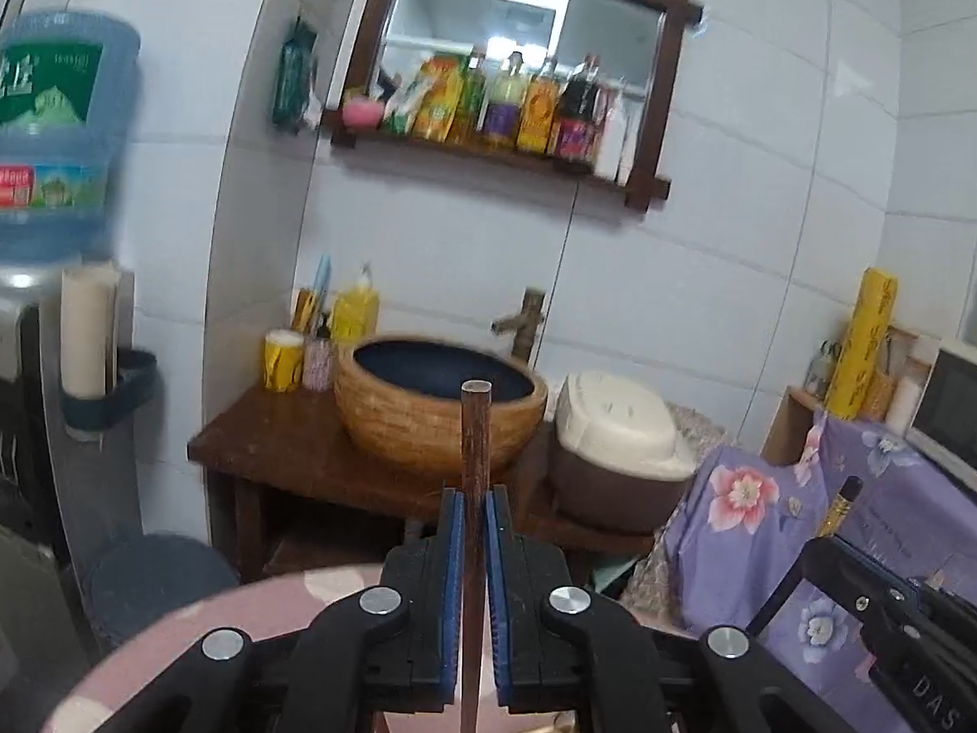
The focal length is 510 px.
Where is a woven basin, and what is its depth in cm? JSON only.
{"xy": [406, 367], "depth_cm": 101.6}
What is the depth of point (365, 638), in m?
0.067
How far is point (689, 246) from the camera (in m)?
1.084
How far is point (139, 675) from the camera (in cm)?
33.0
